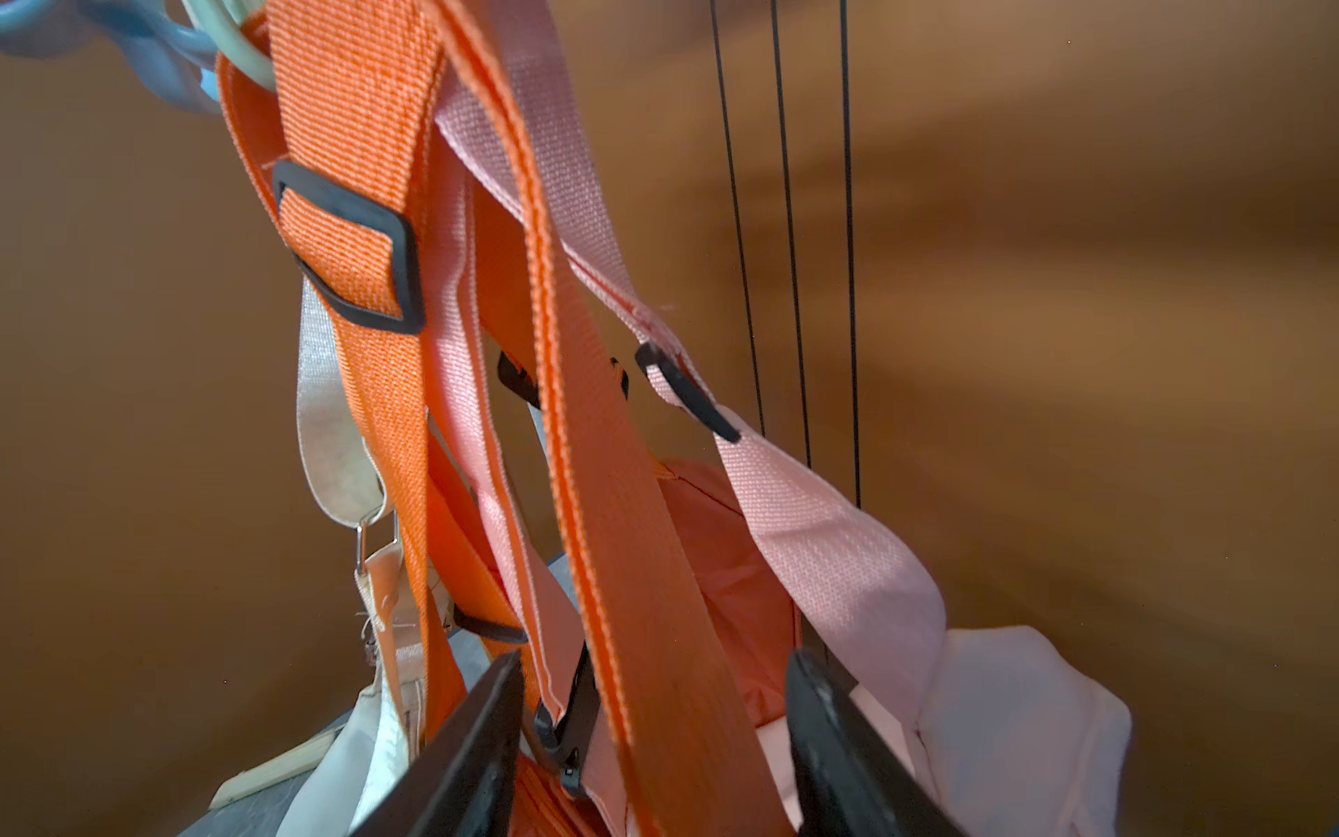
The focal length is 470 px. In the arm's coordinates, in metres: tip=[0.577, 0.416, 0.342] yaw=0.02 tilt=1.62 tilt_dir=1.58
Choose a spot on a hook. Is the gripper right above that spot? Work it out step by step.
Hook: pixel (217, 28)
Spot straight below the gripper: (657, 676)
Gap right in the image: about -0.077 m
Gap up in the image: about 0.062 m
Image right, in the arm's axes = (cos(yaw), sin(yaw)) = (cos(0.02), sin(0.02)) = (1.000, 0.020)
Image up, in the arm's axes = (-sin(yaw), cos(yaw)) = (-0.020, 1.000)
Move = gap right * image right + gap up * image up = -0.077 * (1.000, 0.020) + 0.062 * (-0.020, 1.000) = (-0.078, 0.060) m
New position = tip + move = (0.577, 0.416) + (-0.078, 0.060) = (0.499, 0.476) m
Length of the move = sqrt((-0.078)^2 + 0.060^2) = 0.098 m
Lined up (within 0.02 m)? 0.098 >= 0.02, so no
